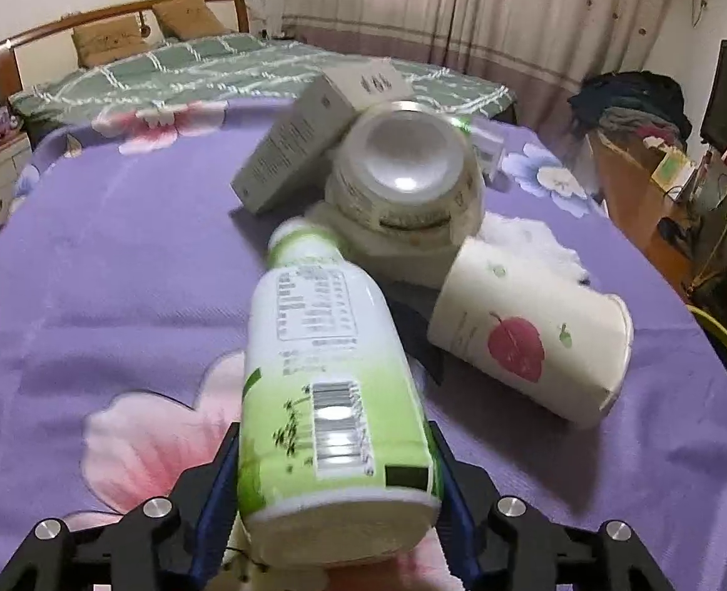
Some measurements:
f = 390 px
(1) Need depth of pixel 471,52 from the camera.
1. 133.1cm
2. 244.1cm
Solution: 2
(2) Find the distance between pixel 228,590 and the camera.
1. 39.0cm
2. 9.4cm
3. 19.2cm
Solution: 2
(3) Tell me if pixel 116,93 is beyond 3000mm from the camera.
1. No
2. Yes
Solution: 1
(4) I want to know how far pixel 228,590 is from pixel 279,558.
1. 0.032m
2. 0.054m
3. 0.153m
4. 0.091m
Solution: 1
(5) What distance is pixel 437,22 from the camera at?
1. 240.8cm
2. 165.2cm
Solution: 1
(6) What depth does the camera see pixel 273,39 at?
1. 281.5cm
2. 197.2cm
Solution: 1
